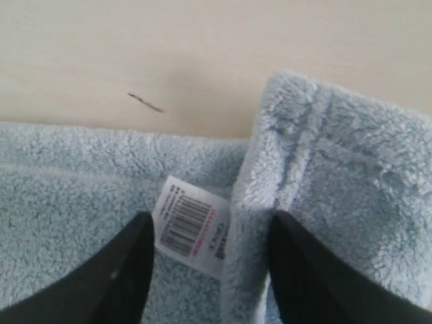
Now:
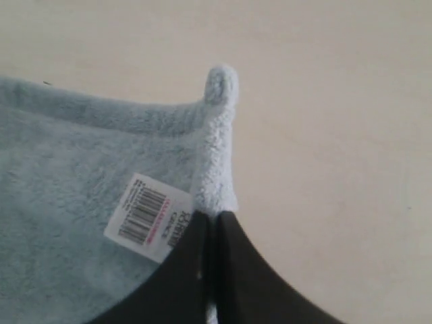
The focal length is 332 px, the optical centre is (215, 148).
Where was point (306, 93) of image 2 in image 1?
out of view
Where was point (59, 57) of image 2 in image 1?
[150, 47]
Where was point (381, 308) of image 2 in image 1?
out of view
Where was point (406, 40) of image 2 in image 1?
out of view
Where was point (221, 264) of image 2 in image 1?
on the gripper
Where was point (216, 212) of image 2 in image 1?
moved
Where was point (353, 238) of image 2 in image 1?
out of view
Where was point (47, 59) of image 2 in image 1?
[132, 52]
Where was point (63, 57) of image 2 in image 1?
[155, 47]
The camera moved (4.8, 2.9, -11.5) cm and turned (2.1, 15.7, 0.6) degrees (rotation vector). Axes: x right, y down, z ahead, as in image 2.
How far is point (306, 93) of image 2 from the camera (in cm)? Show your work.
Match in image 1: out of view, so can't triangulate
Depth ≈ 26.7 cm
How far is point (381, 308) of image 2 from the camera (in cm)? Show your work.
Match in image 1: out of view, so can't triangulate
Depth ≈ 25.9 cm
